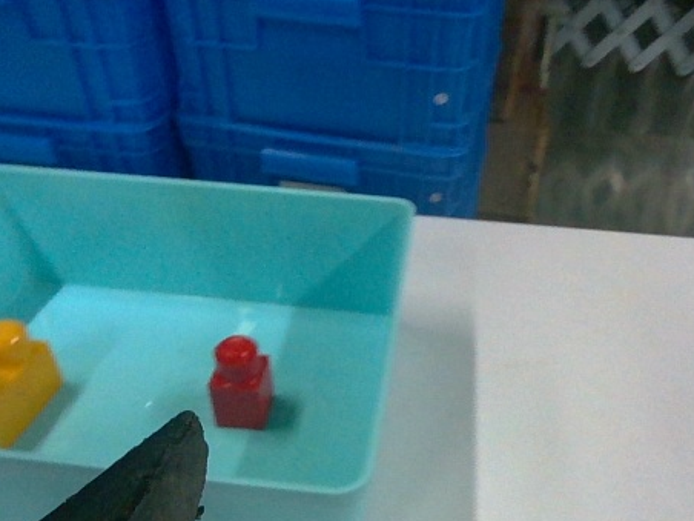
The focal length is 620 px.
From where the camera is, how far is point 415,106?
0.613m

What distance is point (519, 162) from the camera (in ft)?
3.479

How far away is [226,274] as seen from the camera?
19.08 inches

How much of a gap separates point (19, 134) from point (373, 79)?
0.384 meters

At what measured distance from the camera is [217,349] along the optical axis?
371 millimetres

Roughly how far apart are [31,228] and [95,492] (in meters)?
0.461

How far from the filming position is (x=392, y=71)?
0.599 metres

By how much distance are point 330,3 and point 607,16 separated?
1056 mm

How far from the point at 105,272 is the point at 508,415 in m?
0.328

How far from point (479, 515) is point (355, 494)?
0.134 metres

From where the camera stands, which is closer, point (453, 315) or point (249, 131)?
point (453, 315)

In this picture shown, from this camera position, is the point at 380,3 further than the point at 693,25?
No

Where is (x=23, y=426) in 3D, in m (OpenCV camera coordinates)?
(-0.197, 0.102, 0.388)

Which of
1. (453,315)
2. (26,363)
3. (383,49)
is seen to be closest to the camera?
(26,363)

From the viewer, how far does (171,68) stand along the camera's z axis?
0.682 meters

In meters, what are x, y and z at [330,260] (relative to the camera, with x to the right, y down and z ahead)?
(-0.012, 0.001, 0.462)

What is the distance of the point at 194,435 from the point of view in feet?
0.309

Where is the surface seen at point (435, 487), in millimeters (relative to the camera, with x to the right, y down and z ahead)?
(52, 136, 358)

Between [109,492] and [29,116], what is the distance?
0.696 meters

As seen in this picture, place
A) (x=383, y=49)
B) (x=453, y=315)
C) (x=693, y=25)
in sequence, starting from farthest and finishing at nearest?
1. (x=693, y=25)
2. (x=383, y=49)
3. (x=453, y=315)

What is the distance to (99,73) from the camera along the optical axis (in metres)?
0.641

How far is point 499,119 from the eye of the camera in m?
1.033
